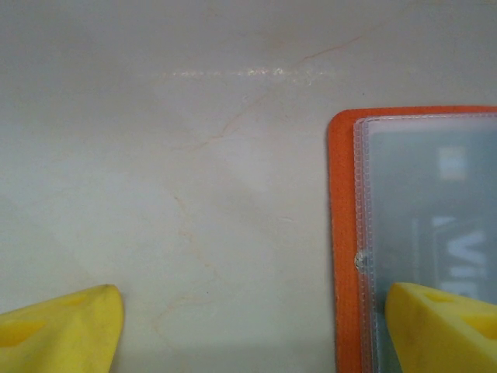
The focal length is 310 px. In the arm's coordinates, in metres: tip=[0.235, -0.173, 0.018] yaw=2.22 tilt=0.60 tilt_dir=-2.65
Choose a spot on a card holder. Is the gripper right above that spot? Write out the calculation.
Card holder: at (342, 233)
Where the gripper would land: (252, 296)
Gap right in the image ≈ 0.031 m
Gap up in the image ≈ 0.021 m
Image right, in the arm's axes = (cos(yaw), sin(yaw)) = (cos(2.22), sin(2.22)) = (-0.605, 0.797)
Image up, in the arm's axes = (-sin(yaw), cos(yaw)) = (-0.797, -0.605)
Move = gap right · image right + gap up · image up = 0.031 · (-0.605, 0.797) + 0.021 · (-0.797, -0.605) = (-0.035, 0.012) m
Goal = tip + move = (0.235, -0.173) + (-0.035, 0.012) = (0.200, -0.161) m
Length of the move = √((-0.035)² + 0.012²) = 0.037 m
Lined up (within 0.02 m)? 0.037 ≥ 0.02, so no
